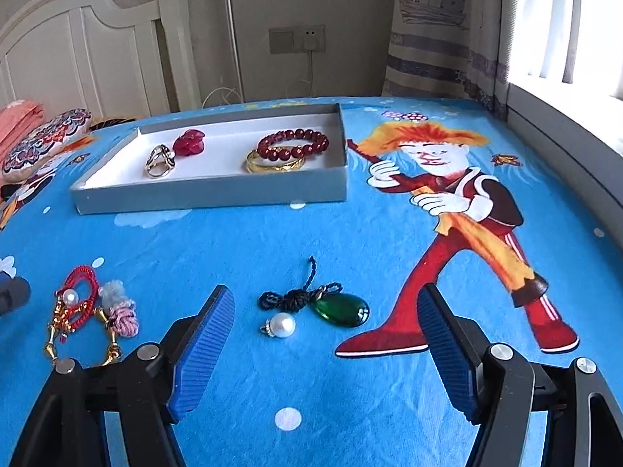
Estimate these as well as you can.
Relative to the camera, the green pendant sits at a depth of 17 centimeters.
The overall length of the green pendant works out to 3 centimeters.
